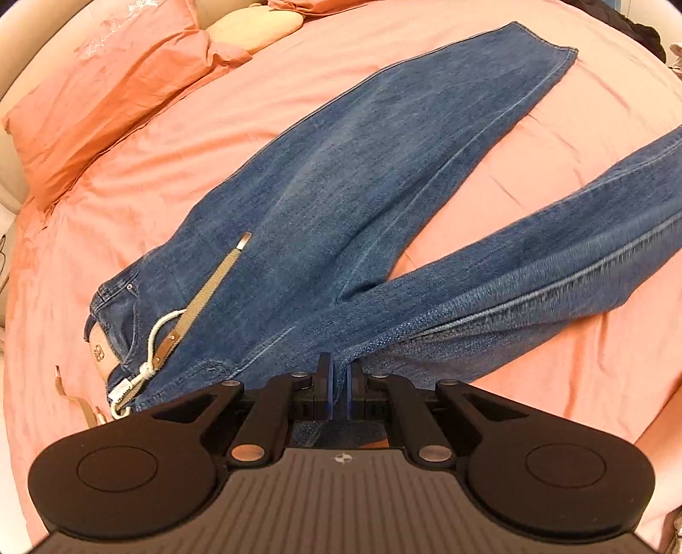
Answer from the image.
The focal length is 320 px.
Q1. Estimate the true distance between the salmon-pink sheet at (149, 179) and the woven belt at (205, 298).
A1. Estimated: 328 mm.

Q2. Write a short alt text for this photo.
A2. Gripper above blue jeans on a bed

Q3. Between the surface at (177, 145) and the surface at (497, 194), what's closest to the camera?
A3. Should be the surface at (497, 194).

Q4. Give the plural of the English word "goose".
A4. Geese

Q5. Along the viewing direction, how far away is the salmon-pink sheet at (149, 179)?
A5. Maybe 460 mm.

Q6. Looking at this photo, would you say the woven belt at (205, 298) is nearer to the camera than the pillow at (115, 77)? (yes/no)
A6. Yes.

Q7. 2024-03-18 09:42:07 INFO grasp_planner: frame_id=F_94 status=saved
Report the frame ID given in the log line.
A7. The frame ID is F_94.

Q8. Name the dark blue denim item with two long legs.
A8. It is a pair of jeans.

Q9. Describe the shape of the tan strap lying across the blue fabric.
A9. The strap is long, narrow and flat.

